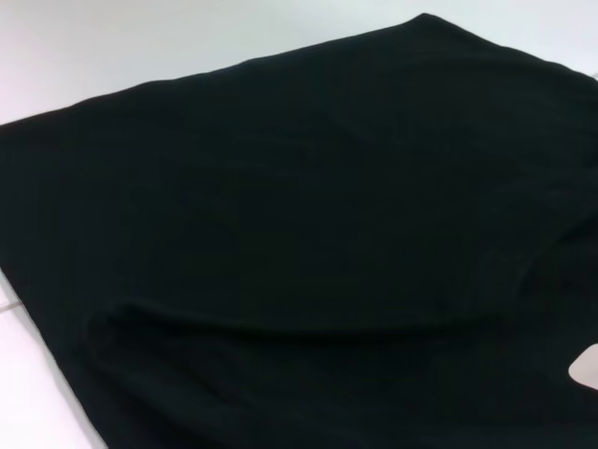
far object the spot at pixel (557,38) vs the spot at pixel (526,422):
spot at pixel (557,38)
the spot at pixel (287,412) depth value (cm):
24
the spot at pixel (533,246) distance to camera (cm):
33
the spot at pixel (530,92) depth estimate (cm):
51
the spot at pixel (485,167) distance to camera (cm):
40
